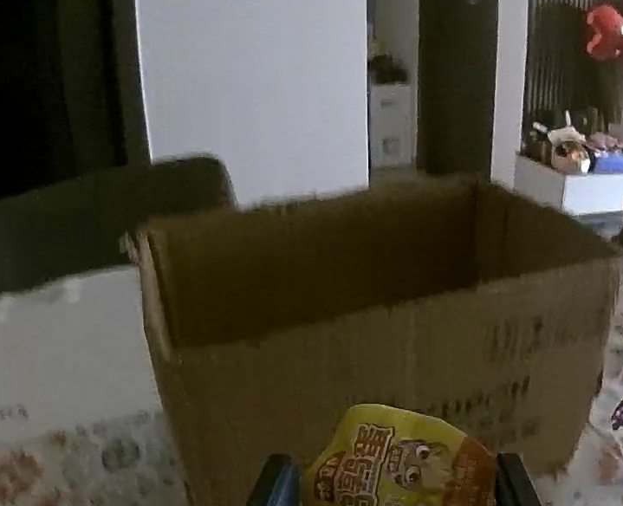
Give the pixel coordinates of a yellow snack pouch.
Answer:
[399, 481]

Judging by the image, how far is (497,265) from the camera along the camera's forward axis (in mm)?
356

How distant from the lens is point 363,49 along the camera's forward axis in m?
1.387

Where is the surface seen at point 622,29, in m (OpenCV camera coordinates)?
(1.487, -1.197, 2.184)

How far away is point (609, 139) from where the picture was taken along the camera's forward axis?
2301 mm

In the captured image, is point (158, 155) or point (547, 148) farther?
point (547, 148)

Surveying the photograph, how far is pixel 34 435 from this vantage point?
36.8 cm

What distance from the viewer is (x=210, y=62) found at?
1.285 meters

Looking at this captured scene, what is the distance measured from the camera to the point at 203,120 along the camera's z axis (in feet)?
4.391

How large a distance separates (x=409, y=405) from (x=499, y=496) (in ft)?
0.417

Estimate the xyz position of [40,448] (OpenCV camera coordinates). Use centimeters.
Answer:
(-21.5, 13.9, 35.3)

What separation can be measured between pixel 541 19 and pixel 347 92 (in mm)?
1475

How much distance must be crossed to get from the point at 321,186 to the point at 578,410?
4.183 ft

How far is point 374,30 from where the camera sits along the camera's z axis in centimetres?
393.8

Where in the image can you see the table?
(52, 365)

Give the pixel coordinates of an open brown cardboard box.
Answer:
(382, 298)

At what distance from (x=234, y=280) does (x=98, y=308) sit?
0.943 feet

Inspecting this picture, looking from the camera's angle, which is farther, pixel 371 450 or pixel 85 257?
pixel 85 257

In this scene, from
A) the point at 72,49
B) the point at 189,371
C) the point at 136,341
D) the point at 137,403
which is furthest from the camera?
the point at 72,49

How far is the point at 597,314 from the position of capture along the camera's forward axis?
0.241m
